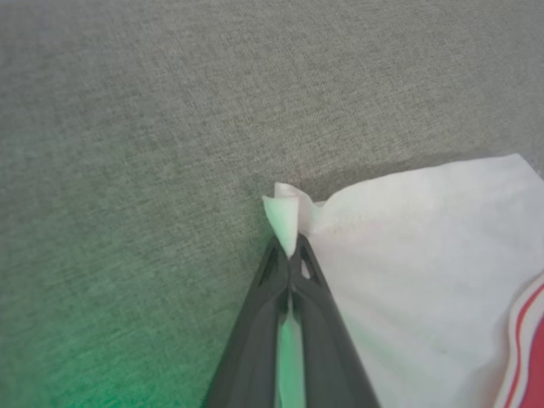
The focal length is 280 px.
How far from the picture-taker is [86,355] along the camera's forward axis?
86 millimetres

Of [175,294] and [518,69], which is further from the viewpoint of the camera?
[518,69]

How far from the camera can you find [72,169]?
0.292 ft

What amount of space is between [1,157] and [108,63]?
0.044 m

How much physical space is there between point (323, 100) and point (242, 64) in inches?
1.38

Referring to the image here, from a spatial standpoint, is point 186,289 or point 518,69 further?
point 518,69

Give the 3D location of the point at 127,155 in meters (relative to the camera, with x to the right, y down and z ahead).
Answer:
(-0.047, -0.016, 0.093)

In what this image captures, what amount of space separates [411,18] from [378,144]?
0.249 feet

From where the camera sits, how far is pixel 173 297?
0.092 metres

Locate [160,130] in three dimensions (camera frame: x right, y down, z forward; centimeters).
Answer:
(-3.8, -2.5, 9.6)

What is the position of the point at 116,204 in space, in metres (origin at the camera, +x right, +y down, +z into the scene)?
(-0.049, 0.000, 0.091)

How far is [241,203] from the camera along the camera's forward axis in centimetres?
10.0

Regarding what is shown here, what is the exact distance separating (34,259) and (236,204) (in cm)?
6.1

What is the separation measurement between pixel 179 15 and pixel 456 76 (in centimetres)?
13.6

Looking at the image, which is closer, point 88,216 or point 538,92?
point 88,216

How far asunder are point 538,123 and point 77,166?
0.758ft

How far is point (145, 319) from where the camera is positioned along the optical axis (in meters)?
0.090

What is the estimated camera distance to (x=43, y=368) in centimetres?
8.3

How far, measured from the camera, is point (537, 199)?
5.23 inches

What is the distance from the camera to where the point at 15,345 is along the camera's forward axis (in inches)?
3.20

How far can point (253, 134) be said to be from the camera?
0.104m
